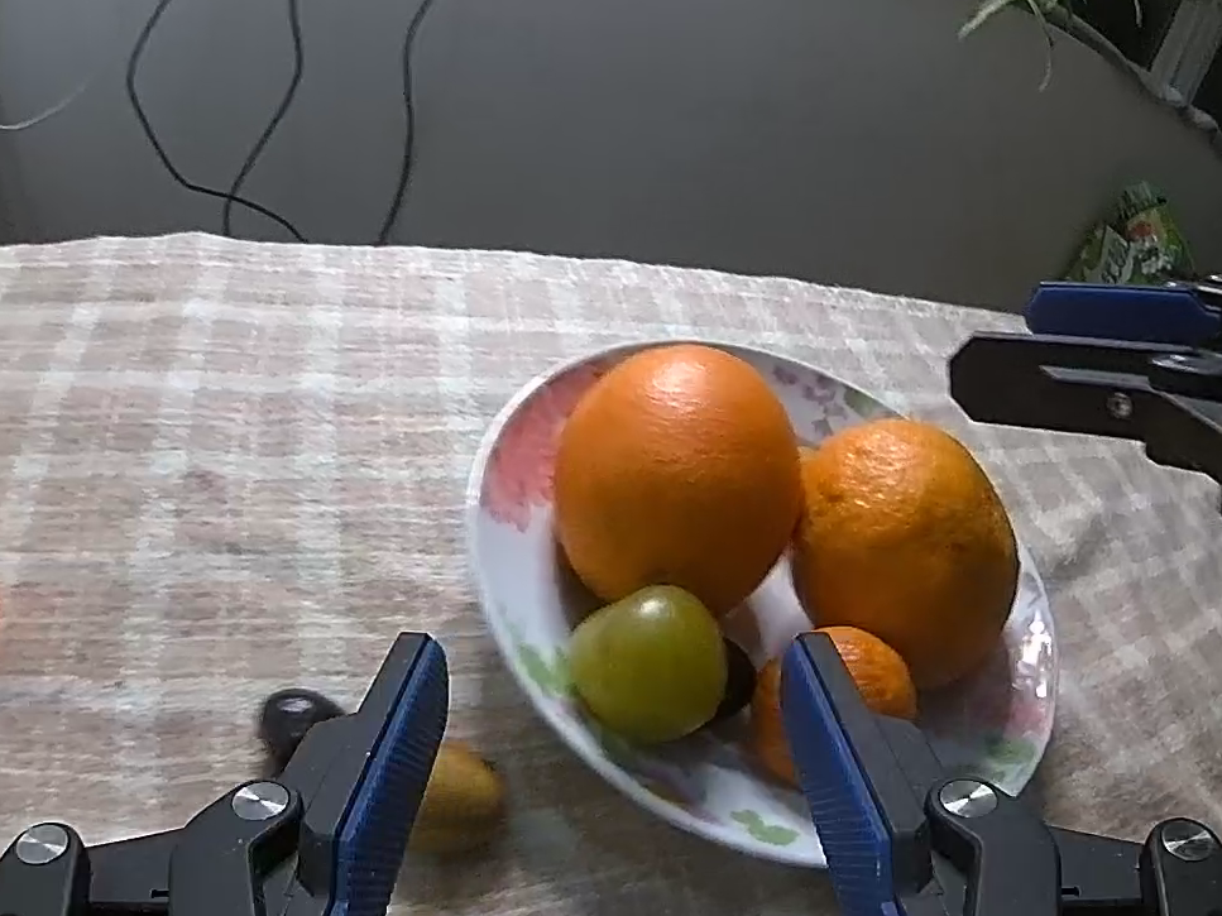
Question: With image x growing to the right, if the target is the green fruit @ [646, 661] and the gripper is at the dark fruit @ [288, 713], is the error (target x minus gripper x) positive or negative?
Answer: positive

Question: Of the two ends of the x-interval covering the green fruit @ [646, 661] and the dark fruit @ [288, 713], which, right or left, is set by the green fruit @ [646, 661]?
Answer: right

